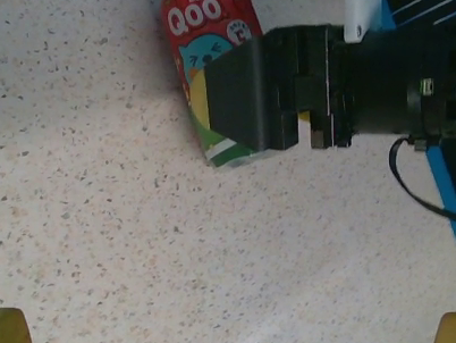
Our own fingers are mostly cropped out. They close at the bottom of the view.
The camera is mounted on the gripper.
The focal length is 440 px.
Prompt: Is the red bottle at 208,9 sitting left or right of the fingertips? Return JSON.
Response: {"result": "left"}

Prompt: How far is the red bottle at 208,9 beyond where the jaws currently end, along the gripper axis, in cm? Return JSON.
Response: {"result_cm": 22.2}

